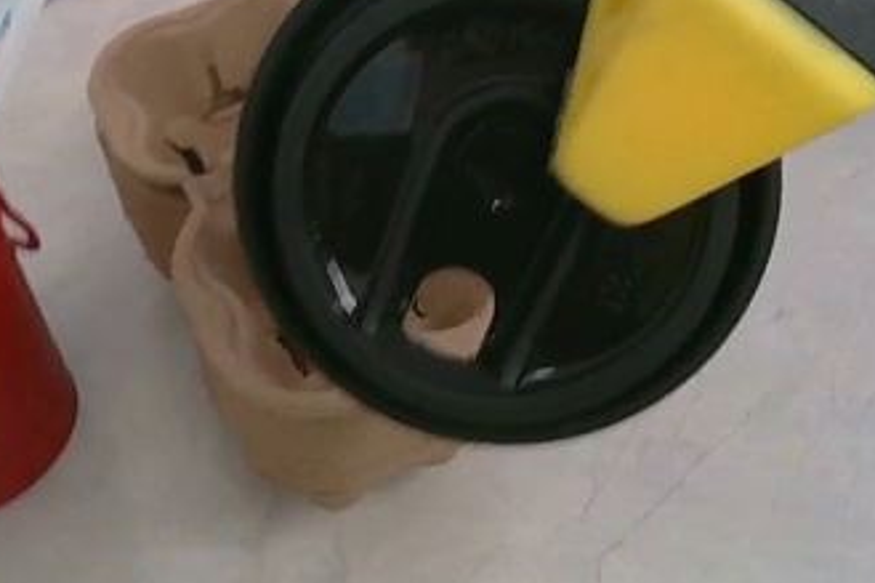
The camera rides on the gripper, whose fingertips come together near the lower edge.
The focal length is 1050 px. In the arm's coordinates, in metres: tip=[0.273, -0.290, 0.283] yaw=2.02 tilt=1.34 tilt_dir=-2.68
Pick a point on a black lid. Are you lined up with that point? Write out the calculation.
Black lid: at (509, 179)
Going straight down, the gripper lands: below the image
Gap right in the image ≈ 0.019 m
Gap up in the image ≈ 0.077 m
Image right, in the arm's axes = (cos(yaw), sin(yaw)) = (cos(2.02), sin(2.02)) = (-0.434, 0.901)
Image up, in the arm's axes = (-sin(yaw), cos(yaw)) = (-0.901, -0.434)
Move = gap right × image right + gap up × image up = 0.019 × (-0.434, 0.901) + 0.077 × (-0.901, -0.434) = (-0.078, -0.016) m
Target = tip + move = (0.273, -0.290) + (-0.078, -0.016) = (0.195, -0.306) m
Distance to move = √((-0.078)² + (-0.016)²) = 0.080 m
Lined up (within 0.02 m)? 0.080 ≥ 0.02, so no
